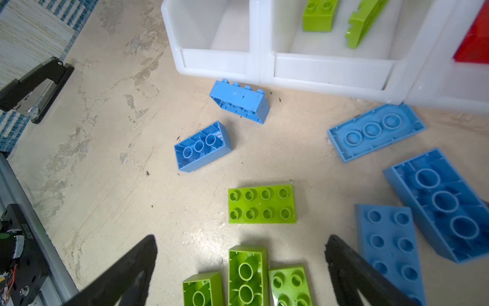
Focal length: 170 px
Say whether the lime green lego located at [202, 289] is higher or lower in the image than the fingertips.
lower
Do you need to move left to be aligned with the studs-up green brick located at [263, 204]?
no
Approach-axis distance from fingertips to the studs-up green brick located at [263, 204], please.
6.0 centimetres
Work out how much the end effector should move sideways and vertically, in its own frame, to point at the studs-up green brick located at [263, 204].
right by 2.2 centimetres, then down by 2.6 centimetres
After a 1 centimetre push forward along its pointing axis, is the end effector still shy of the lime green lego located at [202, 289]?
yes
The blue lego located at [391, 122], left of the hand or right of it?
right
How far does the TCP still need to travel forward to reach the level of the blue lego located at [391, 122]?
8.1 centimetres
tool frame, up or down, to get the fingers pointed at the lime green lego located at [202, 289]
down
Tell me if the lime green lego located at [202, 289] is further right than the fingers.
no
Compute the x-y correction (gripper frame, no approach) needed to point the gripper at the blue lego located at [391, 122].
right by 13.2 centimetres, then up by 4.1 centimetres
